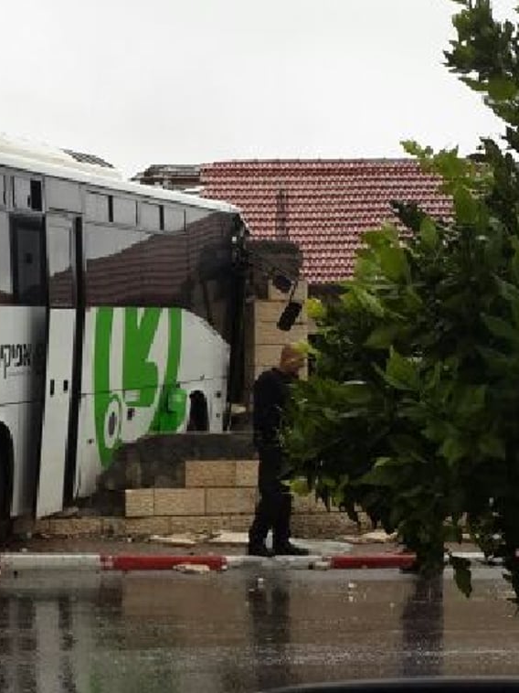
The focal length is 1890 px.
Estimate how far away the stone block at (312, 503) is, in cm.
1728.1
